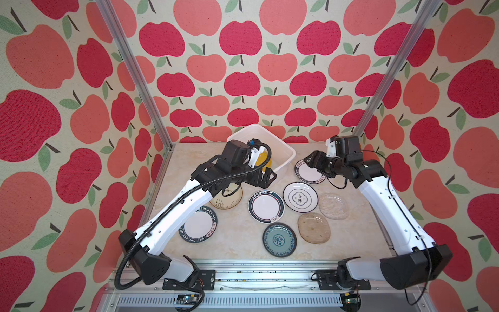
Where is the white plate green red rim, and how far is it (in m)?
(266, 206), 0.955 m
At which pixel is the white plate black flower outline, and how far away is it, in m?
(301, 197), 0.987 m
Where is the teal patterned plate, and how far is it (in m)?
(280, 240), 0.853 m
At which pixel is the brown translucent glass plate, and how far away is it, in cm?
(315, 228), 88.9 cm
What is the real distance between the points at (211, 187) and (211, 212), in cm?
50.5
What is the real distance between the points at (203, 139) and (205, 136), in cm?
2.9
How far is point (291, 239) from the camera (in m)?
0.853
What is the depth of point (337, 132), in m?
1.206
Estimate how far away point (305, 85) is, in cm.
98.5
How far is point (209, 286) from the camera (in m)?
0.738
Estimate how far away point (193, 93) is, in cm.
100.3
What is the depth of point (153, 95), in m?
1.006
